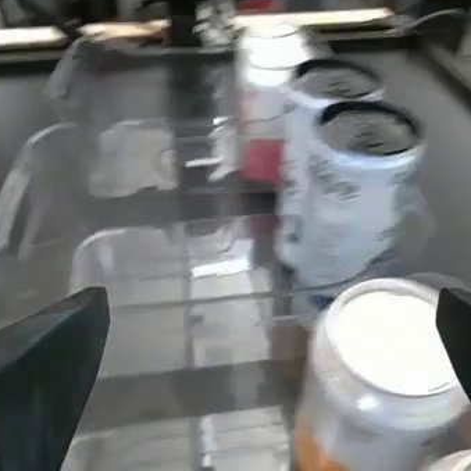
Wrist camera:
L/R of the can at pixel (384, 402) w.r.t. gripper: right
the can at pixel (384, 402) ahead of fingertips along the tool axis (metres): 0.04
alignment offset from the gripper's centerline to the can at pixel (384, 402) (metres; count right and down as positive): (0.05, 0.07)
